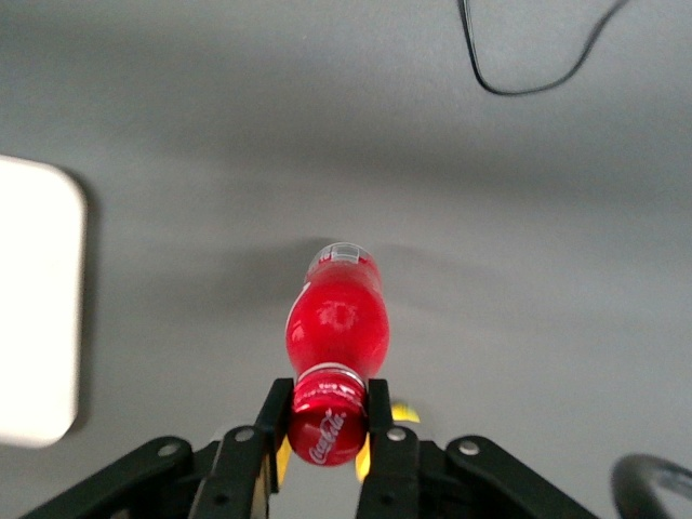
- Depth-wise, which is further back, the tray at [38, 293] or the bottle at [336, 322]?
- My answer is the tray.
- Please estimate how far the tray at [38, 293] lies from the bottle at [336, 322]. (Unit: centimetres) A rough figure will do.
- Approximately 33 cm.
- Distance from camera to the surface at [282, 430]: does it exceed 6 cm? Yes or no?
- Yes.
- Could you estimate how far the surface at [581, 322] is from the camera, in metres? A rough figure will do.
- Close to 0.39 m.
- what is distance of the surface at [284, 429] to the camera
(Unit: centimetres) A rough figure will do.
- Looks like 14 cm.
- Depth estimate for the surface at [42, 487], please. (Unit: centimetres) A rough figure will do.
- The camera is 42 cm from the surface at [42, 487].
